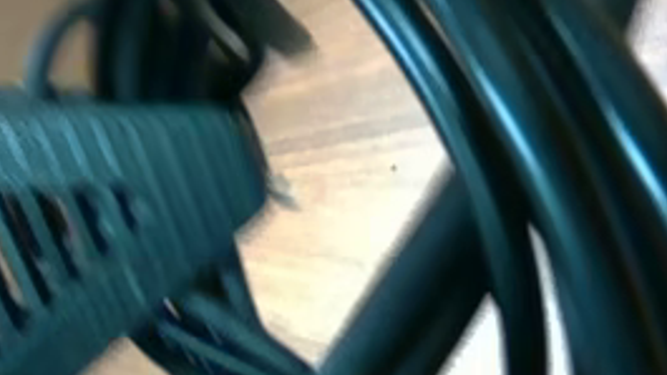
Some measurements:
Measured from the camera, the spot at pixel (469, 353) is 39.2 cm away.
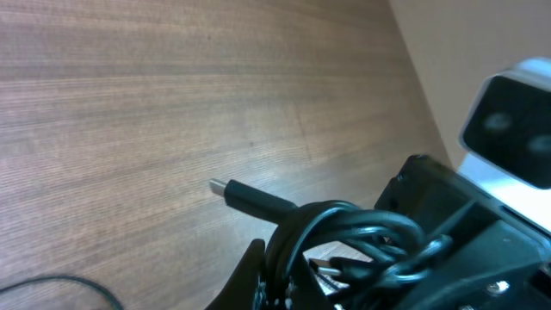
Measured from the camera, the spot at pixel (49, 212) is 22.5 cm away.
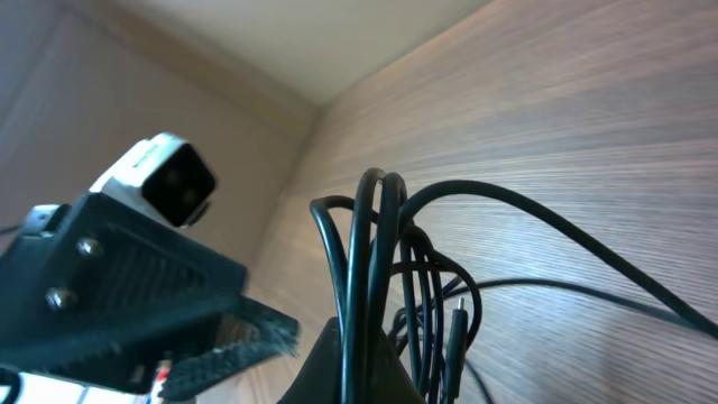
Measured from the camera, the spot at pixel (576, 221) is 23.7 cm away.
